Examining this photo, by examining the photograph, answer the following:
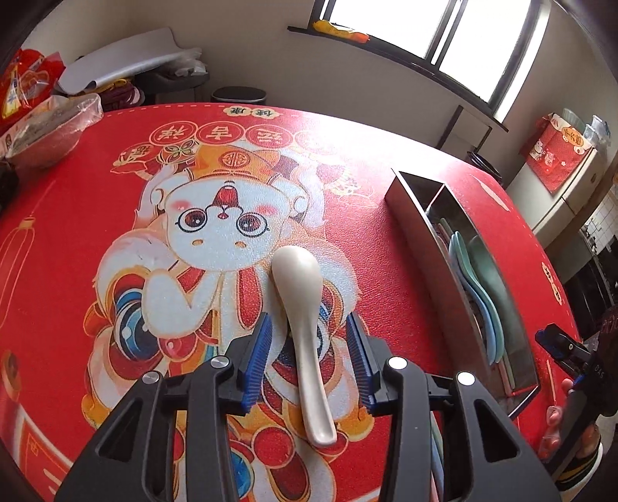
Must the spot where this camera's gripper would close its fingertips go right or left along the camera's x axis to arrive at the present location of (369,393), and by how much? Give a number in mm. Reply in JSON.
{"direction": "right", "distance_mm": 22}

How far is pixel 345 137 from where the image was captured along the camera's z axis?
364 millimetres

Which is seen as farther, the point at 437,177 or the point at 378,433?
the point at 437,177

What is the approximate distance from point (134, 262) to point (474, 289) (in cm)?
30.8

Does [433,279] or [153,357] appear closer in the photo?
[153,357]

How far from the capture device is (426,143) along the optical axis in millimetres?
1208

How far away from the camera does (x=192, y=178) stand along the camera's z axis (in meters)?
0.219

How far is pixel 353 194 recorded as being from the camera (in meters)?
0.264

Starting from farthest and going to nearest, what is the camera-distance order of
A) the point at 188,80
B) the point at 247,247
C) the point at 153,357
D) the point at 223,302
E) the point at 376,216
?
the point at 188,80, the point at 376,216, the point at 247,247, the point at 223,302, the point at 153,357

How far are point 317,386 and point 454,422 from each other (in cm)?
9.0

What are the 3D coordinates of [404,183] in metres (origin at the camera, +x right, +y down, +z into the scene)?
(0.105, -0.080, 0.234)

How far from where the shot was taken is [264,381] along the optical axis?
5.10 inches

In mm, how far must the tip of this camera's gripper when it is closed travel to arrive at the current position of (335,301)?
50

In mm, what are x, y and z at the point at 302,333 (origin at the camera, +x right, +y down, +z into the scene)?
(-3, 49, 145)

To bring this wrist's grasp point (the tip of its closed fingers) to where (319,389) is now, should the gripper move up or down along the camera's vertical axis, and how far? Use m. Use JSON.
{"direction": "down", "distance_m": 0.044}

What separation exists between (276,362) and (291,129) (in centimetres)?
33.3

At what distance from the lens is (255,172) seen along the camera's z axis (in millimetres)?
248

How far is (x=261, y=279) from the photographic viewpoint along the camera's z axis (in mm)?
172

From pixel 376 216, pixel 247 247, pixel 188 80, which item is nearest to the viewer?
pixel 247 247

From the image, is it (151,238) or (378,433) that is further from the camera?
(151,238)

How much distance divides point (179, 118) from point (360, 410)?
0.445 meters

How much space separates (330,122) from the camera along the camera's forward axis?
397 mm

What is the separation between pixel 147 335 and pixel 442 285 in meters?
0.231

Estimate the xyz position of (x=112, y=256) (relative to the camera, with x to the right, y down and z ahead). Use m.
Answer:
(-0.159, 0.000, 0.146)

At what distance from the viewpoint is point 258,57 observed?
2.477ft

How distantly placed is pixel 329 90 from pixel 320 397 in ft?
3.930

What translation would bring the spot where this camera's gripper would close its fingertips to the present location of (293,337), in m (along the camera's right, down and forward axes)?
(-0.009, 0.017, 0.017)
